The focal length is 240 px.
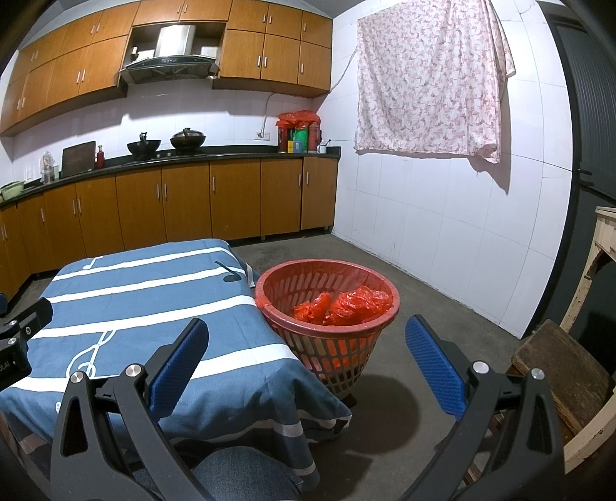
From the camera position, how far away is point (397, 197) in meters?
1.556

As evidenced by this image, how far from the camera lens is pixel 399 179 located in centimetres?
151.4

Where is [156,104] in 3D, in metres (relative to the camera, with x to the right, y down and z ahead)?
(-1.392, -1.340, 1.537)

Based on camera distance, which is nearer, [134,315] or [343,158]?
[134,315]

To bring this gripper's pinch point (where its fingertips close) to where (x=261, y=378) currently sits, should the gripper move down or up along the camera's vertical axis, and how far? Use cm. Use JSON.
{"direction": "down", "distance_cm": 11.1}

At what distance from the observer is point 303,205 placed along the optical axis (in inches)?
81.35

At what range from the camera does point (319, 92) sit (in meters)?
2.023

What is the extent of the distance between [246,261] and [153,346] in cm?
142.6

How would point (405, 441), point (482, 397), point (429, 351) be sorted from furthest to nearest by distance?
point (405, 441), point (429, 351), point (482, 397)

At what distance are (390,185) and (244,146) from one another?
4.725ft

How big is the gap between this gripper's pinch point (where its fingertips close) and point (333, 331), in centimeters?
21.3

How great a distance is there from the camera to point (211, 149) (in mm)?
1983

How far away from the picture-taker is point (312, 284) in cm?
57.4

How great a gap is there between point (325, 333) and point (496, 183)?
1.211 meters

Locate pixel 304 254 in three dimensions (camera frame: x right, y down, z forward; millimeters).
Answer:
(-24, 34, 1831)

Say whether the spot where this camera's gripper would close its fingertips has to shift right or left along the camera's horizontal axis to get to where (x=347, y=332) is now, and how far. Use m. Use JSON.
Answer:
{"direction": "right", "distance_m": 0.056}

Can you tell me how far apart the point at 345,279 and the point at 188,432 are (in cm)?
46.3

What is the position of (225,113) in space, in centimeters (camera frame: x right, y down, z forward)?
(-78.9, -131.1, 191.7)

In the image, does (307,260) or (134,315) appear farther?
(307,260)

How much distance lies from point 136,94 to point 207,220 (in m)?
1.473

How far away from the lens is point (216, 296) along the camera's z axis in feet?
1.283

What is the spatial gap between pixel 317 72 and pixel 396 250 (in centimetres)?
181.4

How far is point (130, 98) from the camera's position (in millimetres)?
1373

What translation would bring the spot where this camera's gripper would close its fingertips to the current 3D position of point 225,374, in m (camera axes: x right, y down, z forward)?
(-0.097, 0.108, 0.109)

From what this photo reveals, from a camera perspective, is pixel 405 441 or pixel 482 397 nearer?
pixel 482 397

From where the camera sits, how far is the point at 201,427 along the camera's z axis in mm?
187

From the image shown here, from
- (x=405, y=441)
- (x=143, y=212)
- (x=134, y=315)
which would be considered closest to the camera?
(x=134, y=315)
